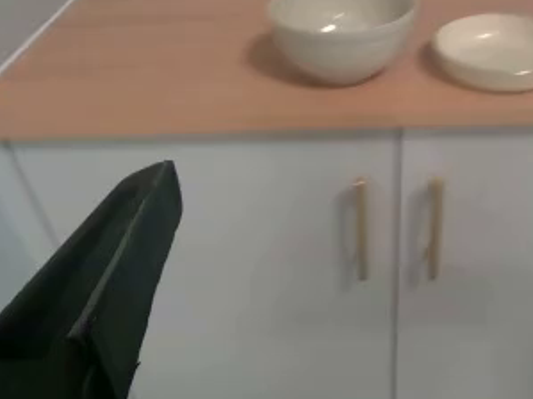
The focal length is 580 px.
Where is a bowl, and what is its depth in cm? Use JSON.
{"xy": [343, 18], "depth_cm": 62.0}
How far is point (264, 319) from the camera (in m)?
0.742
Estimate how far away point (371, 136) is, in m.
0.548
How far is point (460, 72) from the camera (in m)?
0.557
